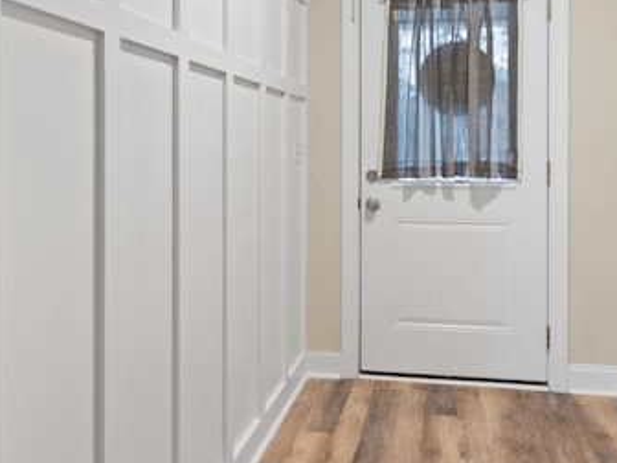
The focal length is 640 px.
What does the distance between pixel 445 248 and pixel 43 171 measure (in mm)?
2347

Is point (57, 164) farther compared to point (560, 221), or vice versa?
point (560, 221)

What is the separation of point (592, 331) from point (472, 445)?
3.09ft

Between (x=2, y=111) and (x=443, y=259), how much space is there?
2479 millimetres

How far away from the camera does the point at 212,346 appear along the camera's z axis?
6.44ft

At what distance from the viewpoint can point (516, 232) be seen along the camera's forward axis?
3067 mm

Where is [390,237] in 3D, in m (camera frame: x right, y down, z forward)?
(0.41, 0.03, 3.21)

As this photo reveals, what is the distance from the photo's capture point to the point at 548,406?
2.90 meters

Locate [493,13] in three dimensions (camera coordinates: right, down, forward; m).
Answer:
(0.89, -1.05, 2.96)

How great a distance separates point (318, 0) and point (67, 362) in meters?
2.43

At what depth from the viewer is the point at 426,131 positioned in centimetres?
306

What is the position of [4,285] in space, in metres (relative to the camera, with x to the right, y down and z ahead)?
(-0.47, 0.08, 1.02)

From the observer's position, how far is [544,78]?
2951 mm

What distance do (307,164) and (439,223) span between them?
72 centimetres

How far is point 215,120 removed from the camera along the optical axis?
6.33 feet

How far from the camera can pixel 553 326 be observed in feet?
10.0

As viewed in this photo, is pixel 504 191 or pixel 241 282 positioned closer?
pixel 241 282

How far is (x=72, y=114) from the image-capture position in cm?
118

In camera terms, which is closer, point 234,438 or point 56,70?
point 56,70

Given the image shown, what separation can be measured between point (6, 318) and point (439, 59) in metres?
2.47

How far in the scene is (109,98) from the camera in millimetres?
1282

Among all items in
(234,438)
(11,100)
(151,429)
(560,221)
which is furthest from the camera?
(560,221)

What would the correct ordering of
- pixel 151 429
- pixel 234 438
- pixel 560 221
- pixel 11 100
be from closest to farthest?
pixel 11 100
pixel 151 429
pixel 234 438
pixel 560 221
